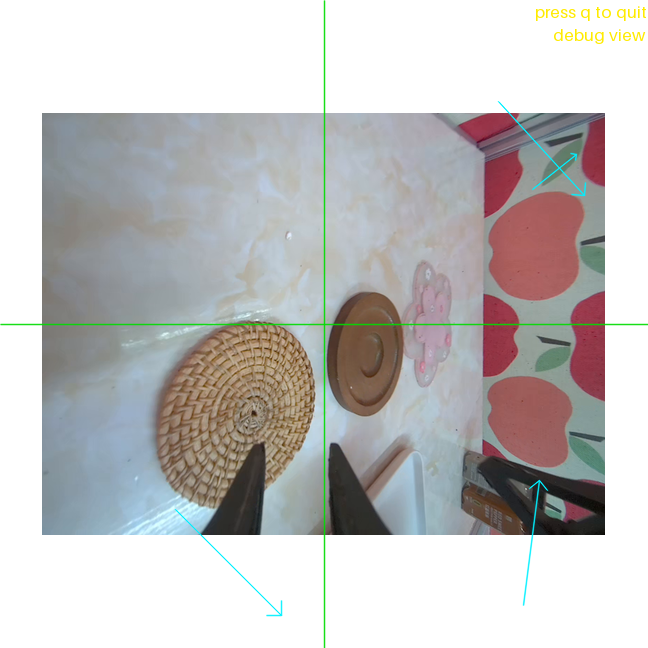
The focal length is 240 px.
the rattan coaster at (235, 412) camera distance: 5.6 inches.
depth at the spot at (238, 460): 5.7 inches.
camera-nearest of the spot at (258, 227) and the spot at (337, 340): The spot at (258, 227).
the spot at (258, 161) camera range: 5.8 inches.
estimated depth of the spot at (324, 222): 7.6 inches.
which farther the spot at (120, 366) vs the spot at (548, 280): The spot at (548, 280).
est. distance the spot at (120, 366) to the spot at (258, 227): 4.2 inches.
